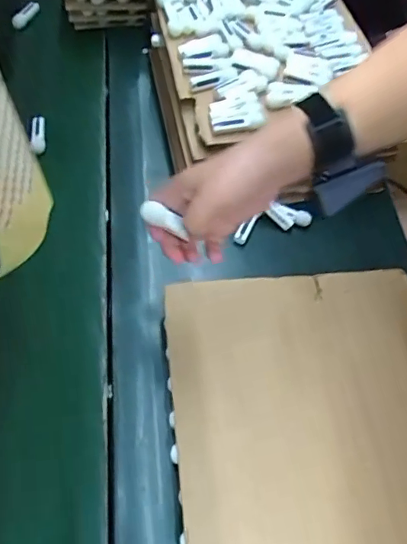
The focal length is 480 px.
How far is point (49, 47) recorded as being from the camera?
1.055 meters

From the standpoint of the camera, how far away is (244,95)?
600mm

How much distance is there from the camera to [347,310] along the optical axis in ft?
1.786

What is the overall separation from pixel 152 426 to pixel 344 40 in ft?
1.874

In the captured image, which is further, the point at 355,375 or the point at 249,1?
the point at 249,1

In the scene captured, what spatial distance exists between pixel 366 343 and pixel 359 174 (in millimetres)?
218

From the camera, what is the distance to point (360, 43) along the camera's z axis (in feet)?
2.171

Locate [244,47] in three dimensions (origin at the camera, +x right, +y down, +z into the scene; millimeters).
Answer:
(56, -307, 659)

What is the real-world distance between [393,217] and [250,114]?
0.841 ft

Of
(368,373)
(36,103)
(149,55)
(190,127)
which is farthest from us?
(36,103)

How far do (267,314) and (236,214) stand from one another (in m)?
0.167

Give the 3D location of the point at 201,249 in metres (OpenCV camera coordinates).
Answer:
(-0.002, -0.020, 0.442)

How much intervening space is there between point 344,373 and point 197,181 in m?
0.289

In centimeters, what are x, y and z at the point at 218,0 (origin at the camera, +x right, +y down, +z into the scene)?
(2.2, -39.7, 70.4)

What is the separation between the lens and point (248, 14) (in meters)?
0.691

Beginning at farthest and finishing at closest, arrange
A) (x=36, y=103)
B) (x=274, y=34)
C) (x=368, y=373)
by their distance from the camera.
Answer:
1. (x=36, y=103)
2. (x=274, y=34)
3. (x=368, y=373)

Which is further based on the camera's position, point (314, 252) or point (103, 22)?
point (103, 22)

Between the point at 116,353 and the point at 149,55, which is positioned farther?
the point at 149,55

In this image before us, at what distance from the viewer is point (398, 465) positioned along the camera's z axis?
20.45 inches

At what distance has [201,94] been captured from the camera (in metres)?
0.620

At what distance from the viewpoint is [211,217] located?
406mm

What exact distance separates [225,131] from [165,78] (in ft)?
1.201

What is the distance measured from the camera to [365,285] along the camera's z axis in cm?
55.6
